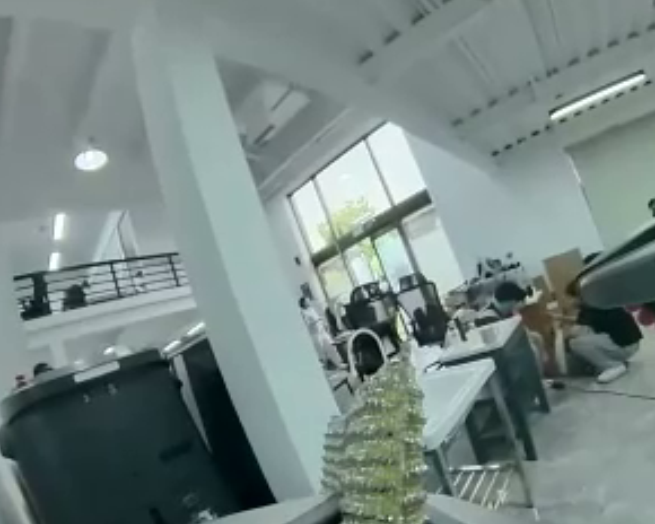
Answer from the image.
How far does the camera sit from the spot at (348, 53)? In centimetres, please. 244.8 centimetres
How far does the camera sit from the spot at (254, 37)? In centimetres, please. 182.8 centimetres
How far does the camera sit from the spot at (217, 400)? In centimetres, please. 131.6 centimetres
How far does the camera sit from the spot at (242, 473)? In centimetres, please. 123.9 centimetres
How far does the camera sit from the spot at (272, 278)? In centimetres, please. 107.4 centimetres
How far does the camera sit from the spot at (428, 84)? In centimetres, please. 303.5 centimetres
